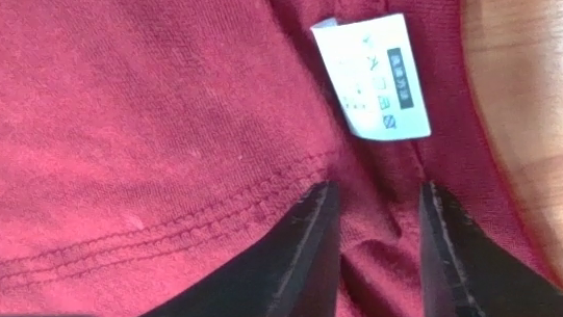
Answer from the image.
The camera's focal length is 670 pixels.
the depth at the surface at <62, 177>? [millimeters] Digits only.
169
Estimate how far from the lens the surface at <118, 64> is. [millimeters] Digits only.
148
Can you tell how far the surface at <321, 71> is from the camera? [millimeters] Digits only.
141
